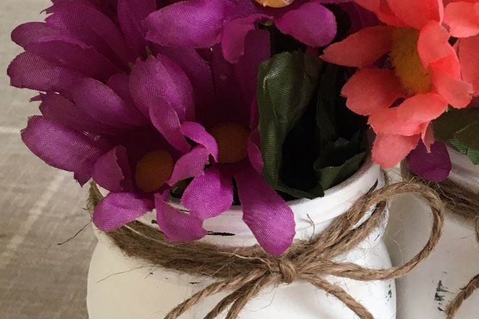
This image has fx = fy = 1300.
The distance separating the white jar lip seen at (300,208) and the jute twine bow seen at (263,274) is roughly 2.0 cm.
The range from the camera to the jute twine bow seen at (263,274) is 33.8 cm.
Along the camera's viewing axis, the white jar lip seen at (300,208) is 33.5 cm out.
